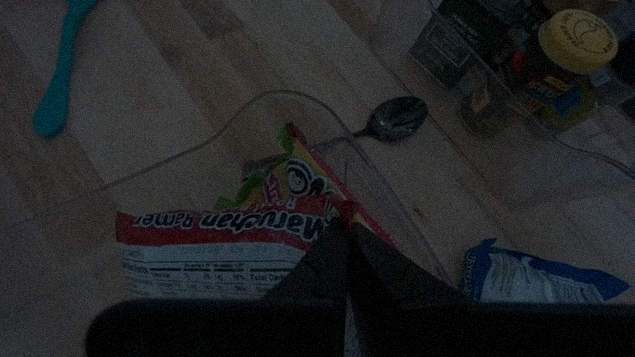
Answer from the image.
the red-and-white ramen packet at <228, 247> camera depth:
13 centimetres.
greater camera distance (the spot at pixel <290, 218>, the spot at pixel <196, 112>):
The spot at pixel <196, 112>.
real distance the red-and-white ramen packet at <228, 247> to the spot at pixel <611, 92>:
32 centimetres.
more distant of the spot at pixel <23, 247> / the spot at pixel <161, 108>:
The spot at pixel <161, 108>.
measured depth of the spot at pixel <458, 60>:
27 centimetres.
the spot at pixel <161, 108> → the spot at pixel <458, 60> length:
25 centimetres.
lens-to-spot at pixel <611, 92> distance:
26 centimetres.
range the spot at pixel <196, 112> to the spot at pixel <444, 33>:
22 centimetres.
